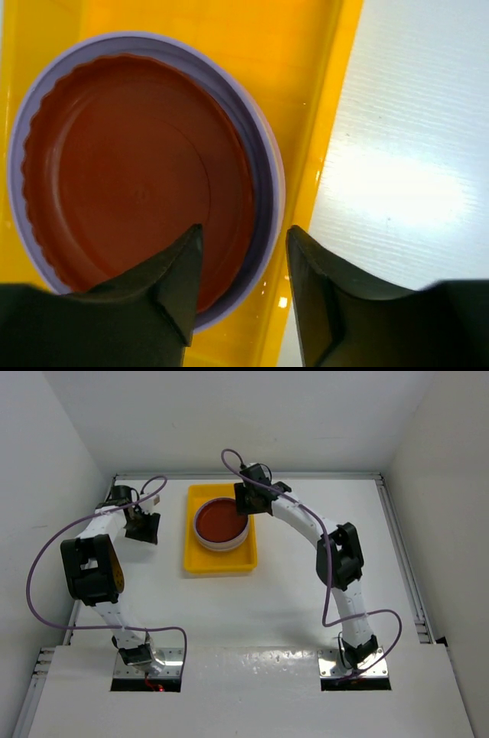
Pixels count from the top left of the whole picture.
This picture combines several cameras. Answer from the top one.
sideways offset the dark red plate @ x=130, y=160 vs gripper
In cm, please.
Around 7.7 centimetres to the left.
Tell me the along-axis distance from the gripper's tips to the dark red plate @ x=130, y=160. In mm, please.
Estimated 66 millimetres.
